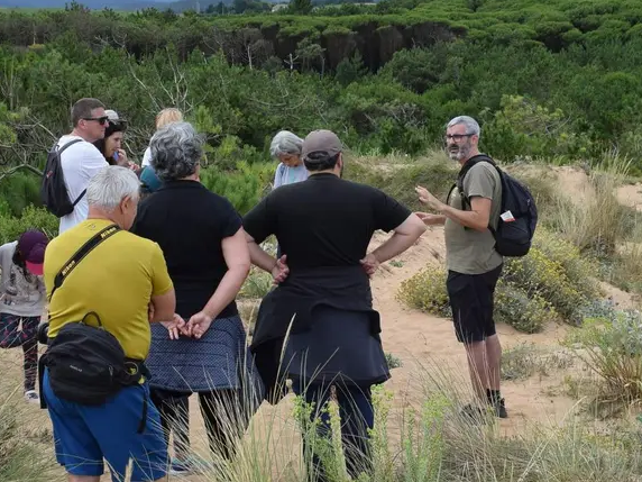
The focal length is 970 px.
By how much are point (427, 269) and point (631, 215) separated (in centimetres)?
374

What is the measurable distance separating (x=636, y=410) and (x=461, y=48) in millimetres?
32814

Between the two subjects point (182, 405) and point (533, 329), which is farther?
point (533, 329)

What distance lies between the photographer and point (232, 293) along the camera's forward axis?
12.6ft

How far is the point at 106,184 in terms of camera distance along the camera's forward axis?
344 centimetres

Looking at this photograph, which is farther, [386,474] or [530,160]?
[530,160]

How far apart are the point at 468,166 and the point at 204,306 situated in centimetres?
213

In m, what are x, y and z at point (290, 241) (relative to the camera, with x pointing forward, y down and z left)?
(4.08, 0.00, 0.13)

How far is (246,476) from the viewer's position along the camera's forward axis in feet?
11.1

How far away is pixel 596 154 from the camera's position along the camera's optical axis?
56.2 ft

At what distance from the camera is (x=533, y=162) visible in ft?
45.6

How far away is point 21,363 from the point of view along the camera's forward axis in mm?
6222

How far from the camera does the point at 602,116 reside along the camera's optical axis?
22218 millimetres

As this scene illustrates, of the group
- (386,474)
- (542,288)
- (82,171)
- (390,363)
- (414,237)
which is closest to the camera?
(386,474)

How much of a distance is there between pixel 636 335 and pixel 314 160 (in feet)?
11.2

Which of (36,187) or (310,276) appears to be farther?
(36,187)

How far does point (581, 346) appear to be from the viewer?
7.30 meters

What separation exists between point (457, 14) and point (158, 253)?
46.4 metres

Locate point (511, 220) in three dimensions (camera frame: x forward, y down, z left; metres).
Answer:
(5.36, -0.11, -1.04)

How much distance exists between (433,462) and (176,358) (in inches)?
42.9

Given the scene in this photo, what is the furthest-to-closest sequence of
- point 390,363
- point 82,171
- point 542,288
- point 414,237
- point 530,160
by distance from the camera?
1. point 530,160
2. point 542,288
3. point 390,363
4. point 82,171
5. point 414,237

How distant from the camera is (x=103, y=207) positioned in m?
3.44

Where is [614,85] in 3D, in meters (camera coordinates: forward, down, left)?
(26.37, -4.18, -7.90)
